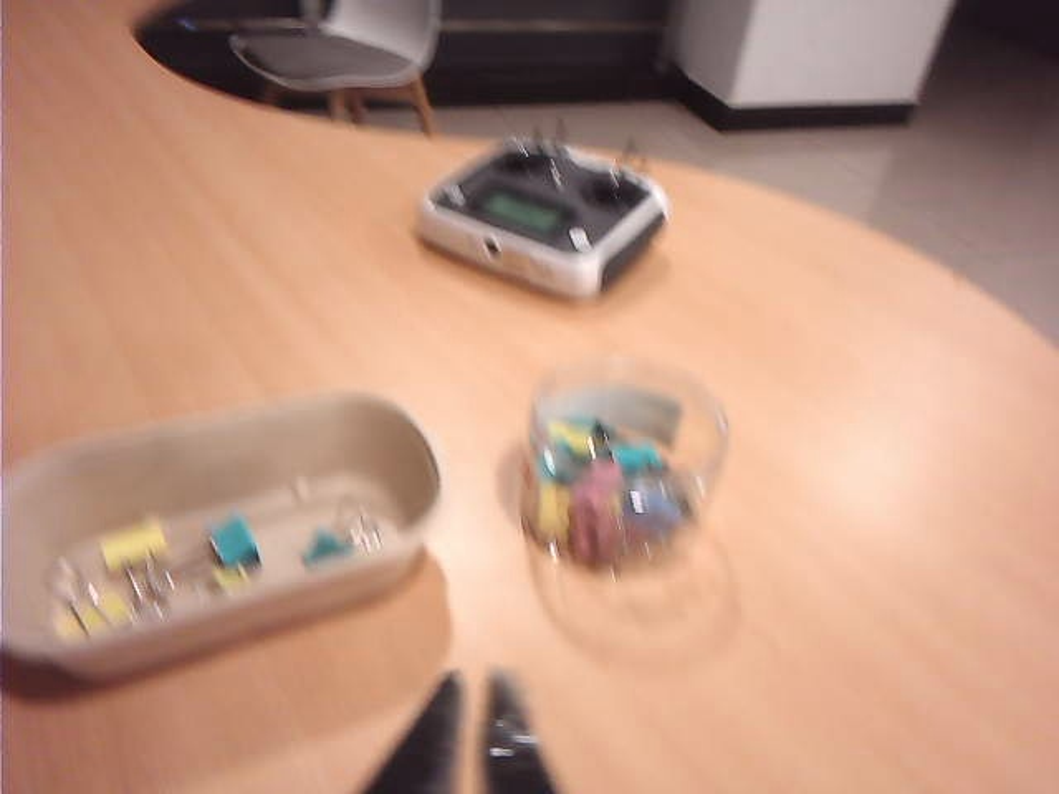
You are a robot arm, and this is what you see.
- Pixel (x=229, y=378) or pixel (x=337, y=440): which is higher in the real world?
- pixel (x=337, y=440)
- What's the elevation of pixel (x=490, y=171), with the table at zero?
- roughly 51 mm
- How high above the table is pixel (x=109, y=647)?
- roughly 42 mm
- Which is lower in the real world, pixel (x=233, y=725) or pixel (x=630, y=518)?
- pixel (x=233, y=725)
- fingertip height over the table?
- roughly 203 mm
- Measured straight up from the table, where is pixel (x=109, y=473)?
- roughly 37 mm
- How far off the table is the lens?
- roughly 292 mm
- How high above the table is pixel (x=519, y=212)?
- roughly 45 mm
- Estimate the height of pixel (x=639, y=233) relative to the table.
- roughly 38 mm
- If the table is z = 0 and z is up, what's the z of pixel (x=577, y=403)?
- roughly 44 mm
